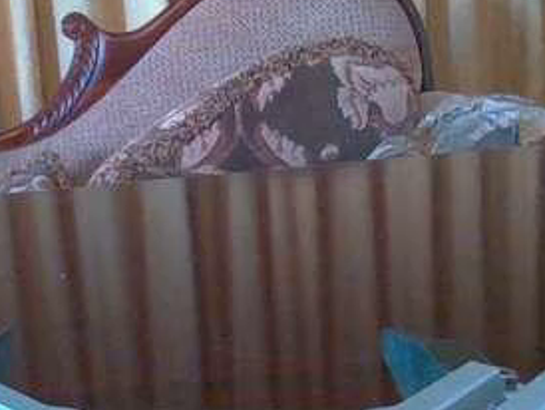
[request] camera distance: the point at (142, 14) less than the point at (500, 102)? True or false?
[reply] false
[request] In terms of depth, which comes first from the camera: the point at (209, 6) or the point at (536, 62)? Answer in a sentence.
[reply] In this photo, of the point at (209, 6) and the point at (536, 62), the one closer to the camera is the point at (209, 6).
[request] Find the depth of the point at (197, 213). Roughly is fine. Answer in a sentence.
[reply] The distance from the camera to the point at (197, 213) comes out to 51cm.
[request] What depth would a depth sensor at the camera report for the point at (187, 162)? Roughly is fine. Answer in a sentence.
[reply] Relative to the camera, the point at (187, 162) sits at a depth of 153cm.
